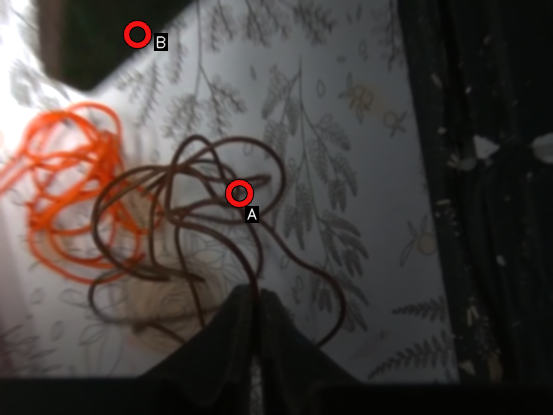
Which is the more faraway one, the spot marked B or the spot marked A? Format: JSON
{"estimate": "spot marked A"}
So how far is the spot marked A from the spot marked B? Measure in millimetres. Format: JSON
{"estimate_mm": 104}
